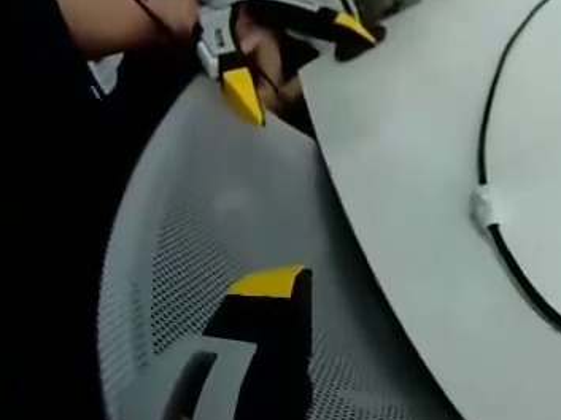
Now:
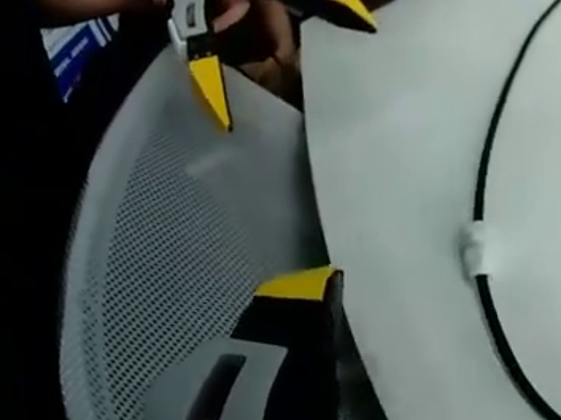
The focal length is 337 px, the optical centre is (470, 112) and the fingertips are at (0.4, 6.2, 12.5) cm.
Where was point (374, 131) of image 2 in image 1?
[377, 147]
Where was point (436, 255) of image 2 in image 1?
[451, 220]
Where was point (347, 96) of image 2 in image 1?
[350, 116]
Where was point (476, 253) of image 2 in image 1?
[485, 209]
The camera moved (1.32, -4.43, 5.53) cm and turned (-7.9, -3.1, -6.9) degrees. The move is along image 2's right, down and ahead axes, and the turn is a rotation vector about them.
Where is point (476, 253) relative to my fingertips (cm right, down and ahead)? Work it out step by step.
Same point in image 1: (485, 209)
Lens distortion: small
With the camera's turn undone = (485, 209) rotated by (7.9, 3.1, 6.9) degrees = (494, 163)
Shift in y = 163 - 253 = -90 px
Pixels from centre = 163 - 112 = 51 px
Depth = (focal length * move down - pixels from centre * move ahead) / shift = (337 * (-4.43) - 51 * 5.53) / (-90) = (-1492.91 - 282.03) / (-90) = -1774.94 / (-90) = 19.7 cm
Right of the camera: about 0.3 cm
Down from the camera: about 8.8 cm
From the fingertips = (right, down, depth) - fingertips = (0.3, 8.8, 19.7) - (0.4, 6.2, 12.5) = (-0.1, 2.6, 7.2) cm
Would closing now pinch that exact spot? no
